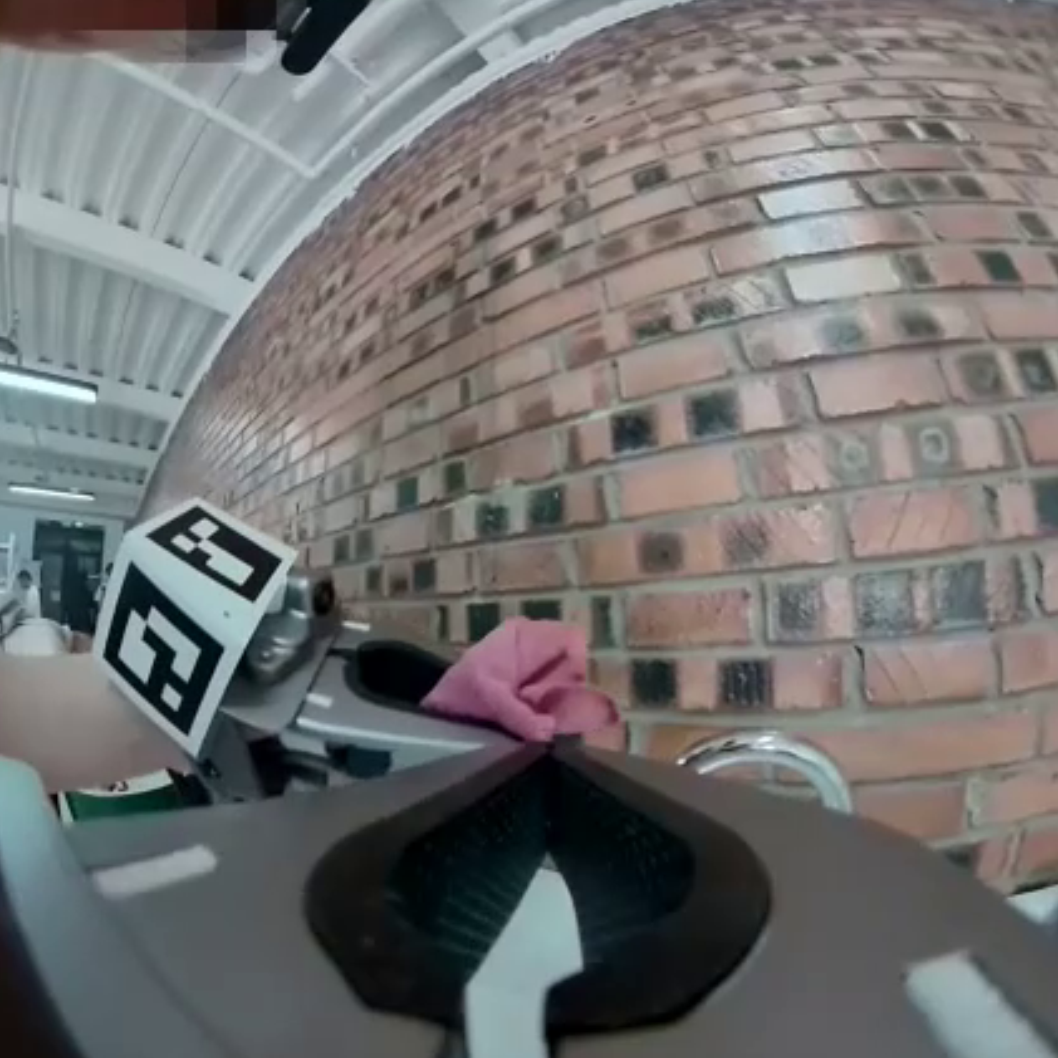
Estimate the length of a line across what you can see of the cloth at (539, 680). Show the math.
True size ≈ 7.7 cm
Endpoints: (460, 657), (614, 703)
Size in the image = sqrt((614 - 460)^2 + (703 - 657)^2) = 161 px
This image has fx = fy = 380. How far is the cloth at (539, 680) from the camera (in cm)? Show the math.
Distance = focal length * true size / size in the image = 380 * 7.7 / 161 = 18.2 cm
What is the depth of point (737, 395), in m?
0.31
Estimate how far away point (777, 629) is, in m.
0.28
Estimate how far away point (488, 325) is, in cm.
46.3
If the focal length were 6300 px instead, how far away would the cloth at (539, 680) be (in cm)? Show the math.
Distance = focal length * true size / size in the image = 6300 * 7.7 / 161 = 301.3 cm
